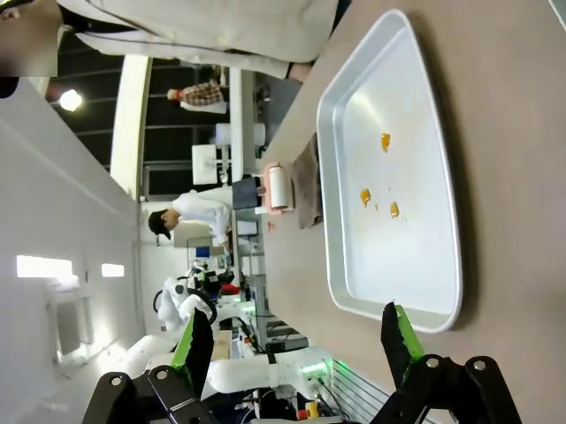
what is distance of pixel (332, 166) to the camera
In mm, please. Answer: About 527 millimetres.
Which lies at a shorter distance from the camera: pixel (64, 210) or pixel (332, 147)? Answer: Pixel (332, 147).
Estimate depth: pixel (395, 50). In mm, please. Answer: About 341 millimetres.
How far does the camera sit from pixel (121, 40) (mm)? Answer: About 493 millimetres.
